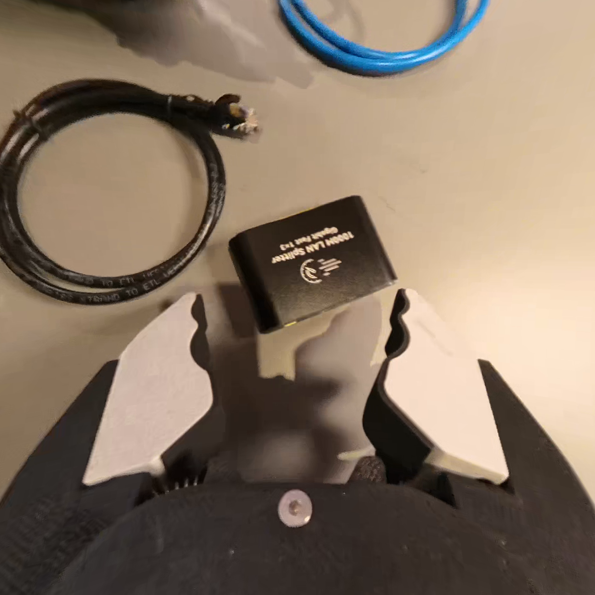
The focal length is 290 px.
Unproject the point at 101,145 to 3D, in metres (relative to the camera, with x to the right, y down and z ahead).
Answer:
(-0.111, -0.086, 0.170)

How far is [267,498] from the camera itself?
0.049 meters

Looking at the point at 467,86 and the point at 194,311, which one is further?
the point at 467,86

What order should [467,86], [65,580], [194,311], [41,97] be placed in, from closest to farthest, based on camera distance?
[65,580]
[194,311]
[41,97]
[467,86]

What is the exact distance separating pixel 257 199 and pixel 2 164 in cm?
12.8

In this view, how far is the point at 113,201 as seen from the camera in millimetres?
164

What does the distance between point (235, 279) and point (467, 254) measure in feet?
0.459

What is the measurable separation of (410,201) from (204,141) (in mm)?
125

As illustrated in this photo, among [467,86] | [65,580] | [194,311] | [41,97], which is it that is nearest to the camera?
[65,580]

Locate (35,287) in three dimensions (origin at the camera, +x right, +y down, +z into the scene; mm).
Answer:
(-126, -4, 141)

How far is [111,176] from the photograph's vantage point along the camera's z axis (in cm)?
16.7

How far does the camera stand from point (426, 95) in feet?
0.633

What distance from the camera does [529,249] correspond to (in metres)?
0.178

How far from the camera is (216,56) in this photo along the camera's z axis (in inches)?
7.35

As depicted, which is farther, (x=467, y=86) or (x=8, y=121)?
(x=467, y=86)

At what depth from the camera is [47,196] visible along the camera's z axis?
6.37 inches

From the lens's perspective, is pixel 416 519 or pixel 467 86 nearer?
pixel 416 519

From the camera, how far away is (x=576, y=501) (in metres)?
0.052

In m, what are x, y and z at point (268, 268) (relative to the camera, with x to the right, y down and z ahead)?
(-0.014, -0.013, 0.141)

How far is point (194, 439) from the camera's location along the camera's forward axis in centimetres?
6.6

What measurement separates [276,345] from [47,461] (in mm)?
105

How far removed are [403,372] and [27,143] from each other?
215 mm

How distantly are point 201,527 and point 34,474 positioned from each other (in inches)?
1.56
